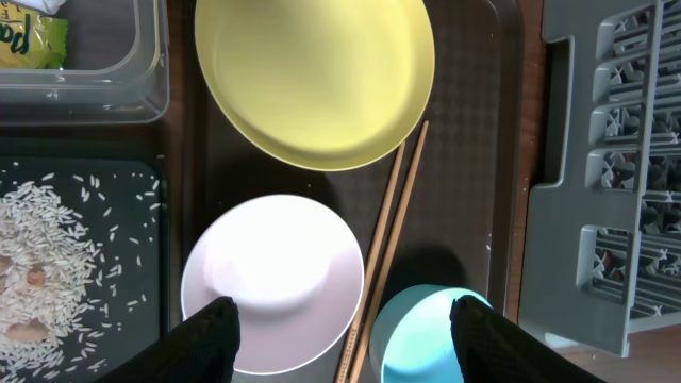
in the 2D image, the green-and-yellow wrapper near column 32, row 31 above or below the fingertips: above
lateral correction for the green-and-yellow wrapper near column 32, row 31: left
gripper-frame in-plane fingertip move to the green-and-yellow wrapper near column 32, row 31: 173 millimeters to the left, 69 millimeters up
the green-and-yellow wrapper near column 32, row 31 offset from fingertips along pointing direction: 140 millimeters
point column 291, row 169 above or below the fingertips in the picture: above
